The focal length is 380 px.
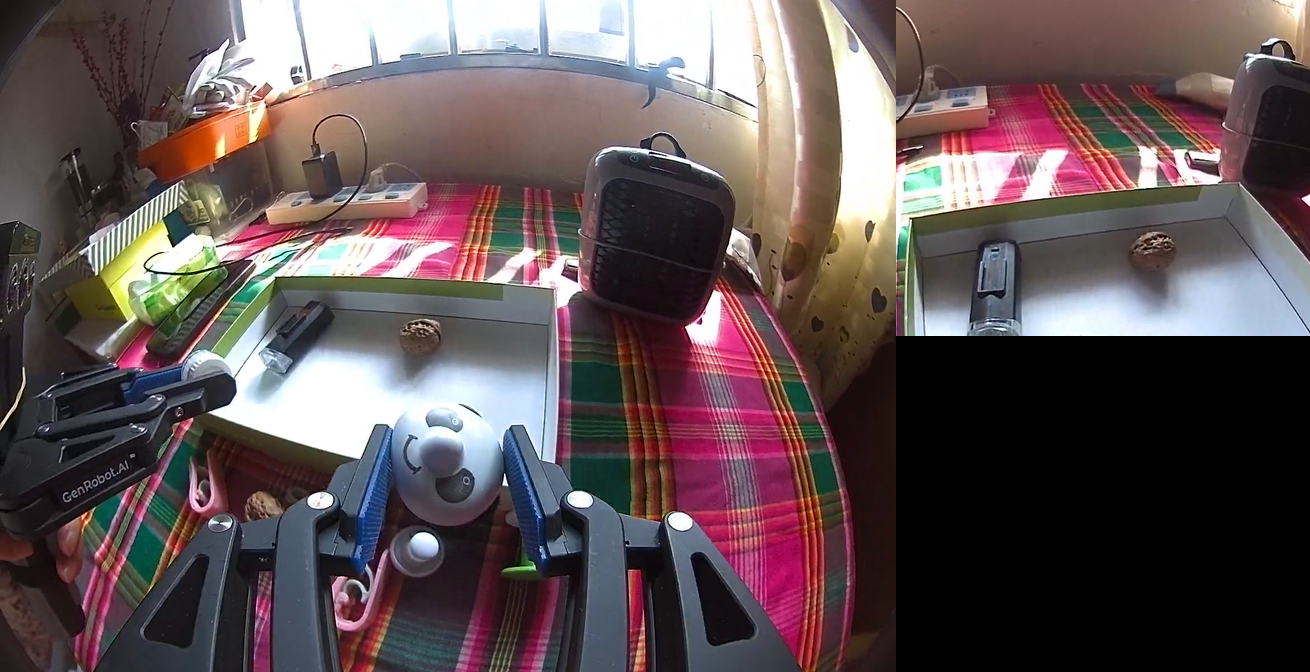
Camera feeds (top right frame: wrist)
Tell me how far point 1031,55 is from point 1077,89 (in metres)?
0.088

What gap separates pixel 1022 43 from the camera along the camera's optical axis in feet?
1.721

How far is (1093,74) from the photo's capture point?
0.582 metres

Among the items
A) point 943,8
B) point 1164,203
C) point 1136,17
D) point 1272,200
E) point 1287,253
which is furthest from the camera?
point 1136,17

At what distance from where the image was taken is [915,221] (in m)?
0.204

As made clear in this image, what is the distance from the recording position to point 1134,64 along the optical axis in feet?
1.950

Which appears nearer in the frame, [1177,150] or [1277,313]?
[1277,313]

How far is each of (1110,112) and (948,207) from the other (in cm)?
25.8

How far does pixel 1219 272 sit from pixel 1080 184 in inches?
5.31

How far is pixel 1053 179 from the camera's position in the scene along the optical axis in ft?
1.041

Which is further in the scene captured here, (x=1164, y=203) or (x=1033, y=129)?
(x=1033, y=129)

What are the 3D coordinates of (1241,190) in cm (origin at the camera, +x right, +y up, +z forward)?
(10.8, -1.3, 28.2)

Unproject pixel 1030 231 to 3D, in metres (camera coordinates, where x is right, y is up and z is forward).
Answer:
(-0.047, -0.040, 0.238)

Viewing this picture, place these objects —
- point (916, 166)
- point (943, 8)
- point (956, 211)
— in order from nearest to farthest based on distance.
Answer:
point (956, 211), point (916, 166), point (943, 8)

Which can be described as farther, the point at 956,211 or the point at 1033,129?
the point at 1033,129

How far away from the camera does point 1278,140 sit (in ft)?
1.010

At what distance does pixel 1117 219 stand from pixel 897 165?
0.213m

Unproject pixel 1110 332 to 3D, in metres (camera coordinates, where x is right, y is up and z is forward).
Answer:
(0.005, -0.089, 0.192)

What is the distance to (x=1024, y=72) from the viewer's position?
54.4 cm

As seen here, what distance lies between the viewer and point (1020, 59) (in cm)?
53.4

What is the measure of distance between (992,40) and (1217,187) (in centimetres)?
39.0

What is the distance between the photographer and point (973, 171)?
311 millimetres

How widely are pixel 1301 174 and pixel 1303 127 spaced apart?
0.049 m
